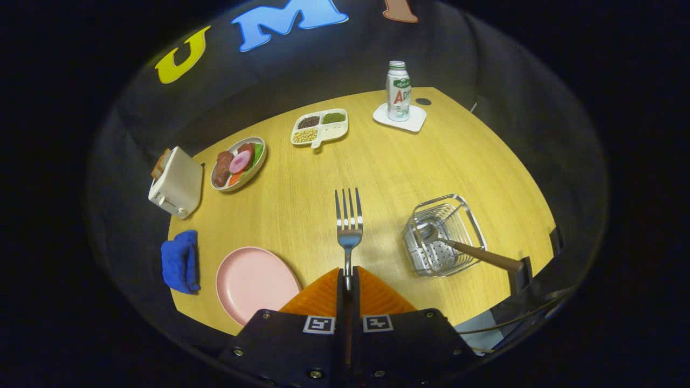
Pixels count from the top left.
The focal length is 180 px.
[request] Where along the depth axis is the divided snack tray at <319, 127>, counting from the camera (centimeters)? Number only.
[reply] 44.9
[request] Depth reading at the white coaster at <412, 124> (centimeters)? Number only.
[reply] 40.5
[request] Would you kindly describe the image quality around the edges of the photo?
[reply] The edges are black, with a round, distorted wide-angle view in the middle.
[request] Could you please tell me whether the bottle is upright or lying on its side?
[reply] The bottle is standing upright.
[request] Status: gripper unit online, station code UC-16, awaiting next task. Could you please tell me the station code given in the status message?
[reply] UC-16
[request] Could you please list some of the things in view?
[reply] Fork, pink plate, toaster, blue cloth, bottle, wire basket, dishes of food
